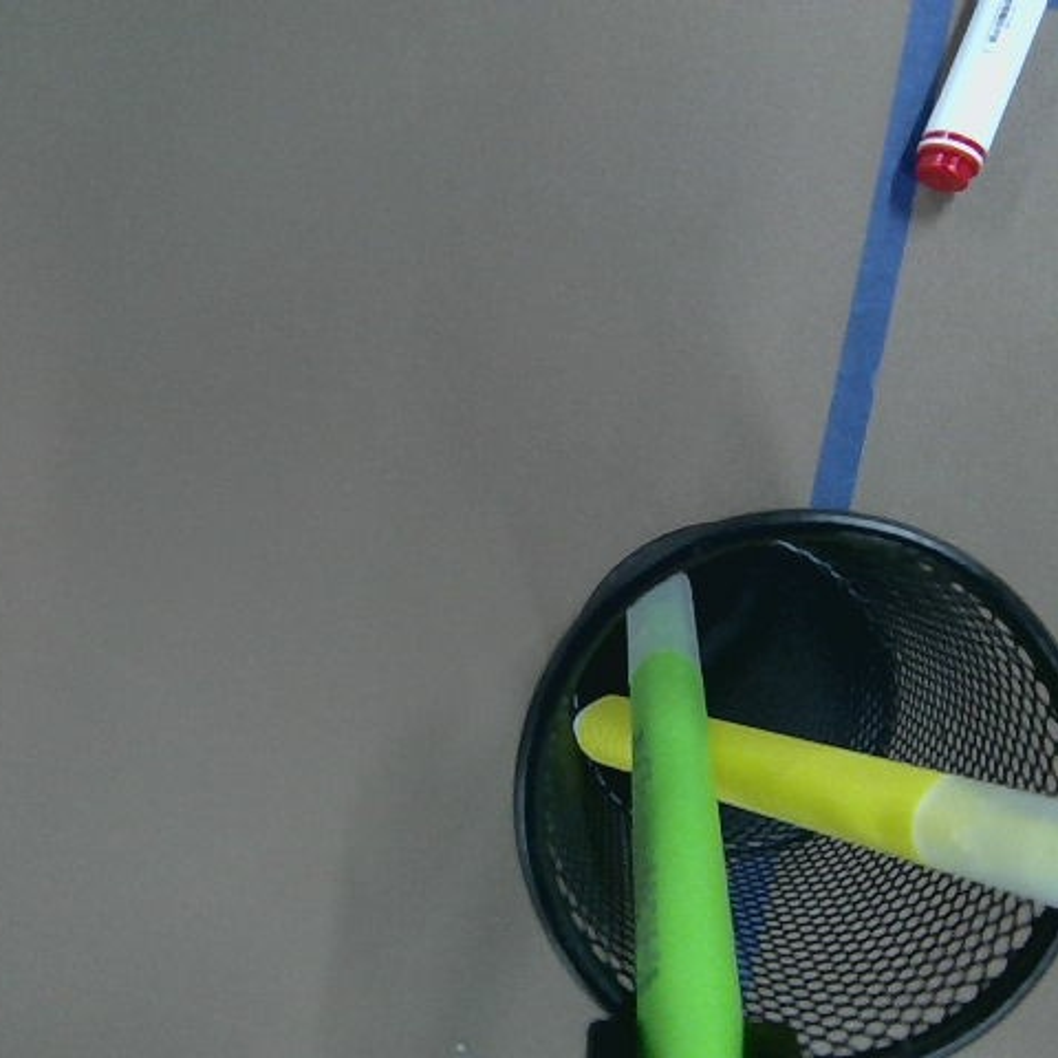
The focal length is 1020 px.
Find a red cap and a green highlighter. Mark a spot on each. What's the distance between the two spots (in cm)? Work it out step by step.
Red cap: pixel (946, 170), depth ≈ 24.0 cm
Green highlighter: pixel (686, 975), depth ≈ 13.6 cm
Gap in the image plane ≈ 16.0 cm
Depth gap = 24.0 - 13.6 = 10.4 cm
Distance = √(gap in the image plane² + depth gap²) = √(16.0² + 10.4²) = 19.1 cm
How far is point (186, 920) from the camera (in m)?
0.251
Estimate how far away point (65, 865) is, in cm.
25.1
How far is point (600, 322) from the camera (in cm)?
25.0
